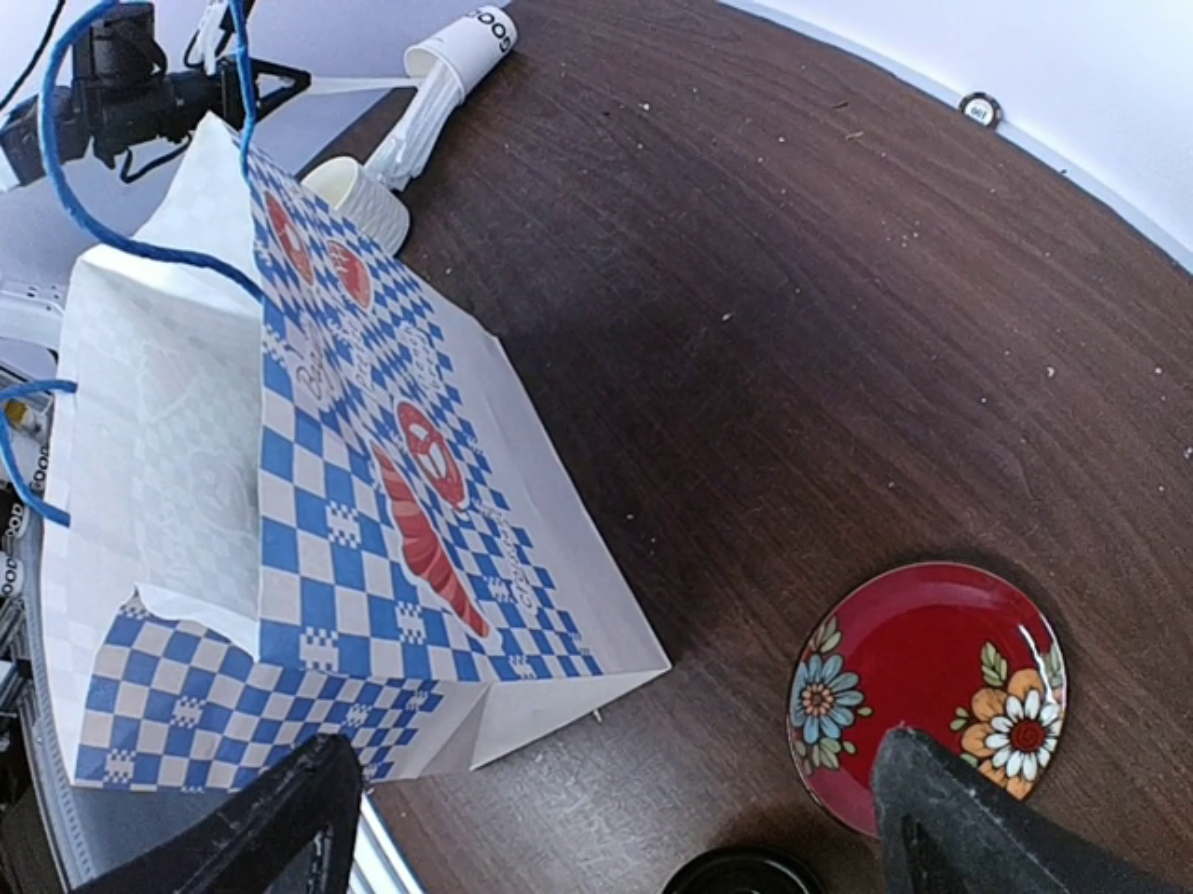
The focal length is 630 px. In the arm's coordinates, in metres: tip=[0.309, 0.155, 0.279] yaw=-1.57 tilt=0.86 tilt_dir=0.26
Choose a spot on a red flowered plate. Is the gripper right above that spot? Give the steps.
Red flowered plate: pixel (938, 650)
Spot straight below the gripper: (755, 719)
Gap right in the picture ≈ 0.105 m
Gap up in the picture ≈ 0.027 m
Picture right, in the arm's axes = (cos(yaw), sin(yaw)) = (cos(-1.57), sin(-1.57)) = (0.001, -1.000)
Picture up, in the arm's axes = (-sin(yaw), cos(yaw)) = (1.000, 0.001)
Move = gap right × picture right + gap up × picture up = 0.105 × (0.001, -1.000) + 0.027 × (1.000, 0.001) = (0.027, -0.105) m
Target = tip + move = (0.309, 0.155) + (0.027, -0.105) = (0.336, 0.050) m
Length of the move = √(0.027² + (-0.105)²) = 0.108 m
Lined up (within 0.02 m)? 0.108 ≥ 0.02, so no
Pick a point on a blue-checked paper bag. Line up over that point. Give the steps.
Blue-checked paper bag: pixel (329, 535)
Spot straight below the gripper: (755, 719)
Gap right in the picture ≈ -0.079 m
Gap up in the picture ≈ 0.051 m
Picture right, in the arm's axes = (cos(yaw), sin(yaw)) = (cos(-1.57), sin(-1.57)) = (0.001, -1.000)
Picture up, in the arm's axes = (-sin(yaw), cos(yaw)) = (1.000, 0.001)
Move = gap right × picture right + gap up × picture up = -0.079 × (0.001, -1.000) + 0.051 × (1.000, 0.001) = (0.051, 0.079) m
Target = tip + move = (0.309, 0.155) + (0.051, 0.079) = (0.360, 0.234) m
Length of the move = √(0.051² + 0.079²) = 0.094 m
Lined up already (within 0.02 m)? 0.094 ≥ 0.02, so no
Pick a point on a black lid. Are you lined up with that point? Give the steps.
Black lid: pixel (731, 870)
Spot straight below the gripper: (755, 719)
Gap right in the picture ≈ -0.012 m
Gap up in the picture ≈ -0.082 m
Picture right, in the arm's axes = (cos(yaw), sin(yaw)) = (cos(-1.57), sin(-1.57)) = (0.001, -1.000)
Picture up, in the arm's axes = (-sin(yaw), cos(yaw)) = (1.000, 0.001)
Move = gap right × picture right + gap up × picture up = -0.012 × (0.001, -1.000) + (-0.082) × (1.000, 0.001) = (-0.082, 0.012) m
Target = tip + move = (0.309, 0.155) + (-0.082, 0.012) = (0.227, 0.167) m
Length of the move = √((-0.082)² + 0.012²) = 0.083 m
Lined up (within 0.02 m)? 0.083 ≥ 0.02, so no
